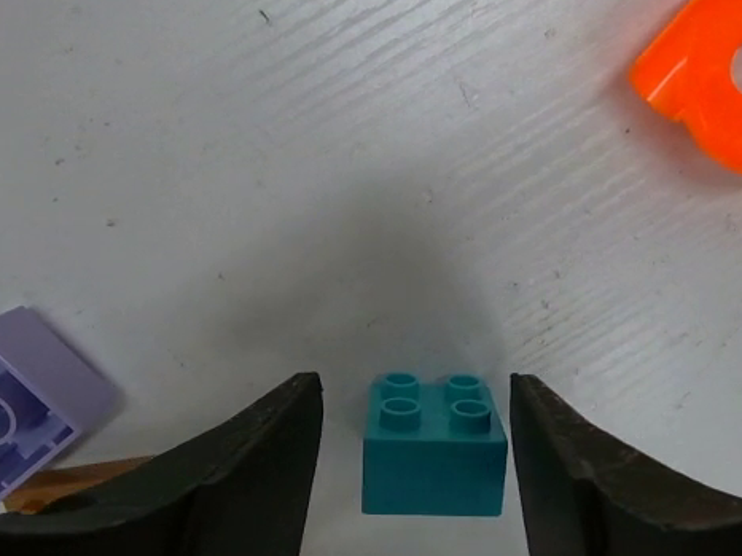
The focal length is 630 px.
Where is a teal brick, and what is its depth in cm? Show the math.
Pixel: (432, 446)
Endpoints: (363, 444), (507, 444)
Span in the image = 507 − 363 = 144 px
True span ≈ 3.1 cm
Distance from the camera = focal length × true span ÷ span in the image = 630 × 3.1 ÷ 144 = 13.6 cm
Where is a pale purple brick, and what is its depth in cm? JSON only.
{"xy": [2, 424], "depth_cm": 14.2}
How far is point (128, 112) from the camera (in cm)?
14.0
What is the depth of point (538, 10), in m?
0.138
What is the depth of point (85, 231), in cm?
14.8
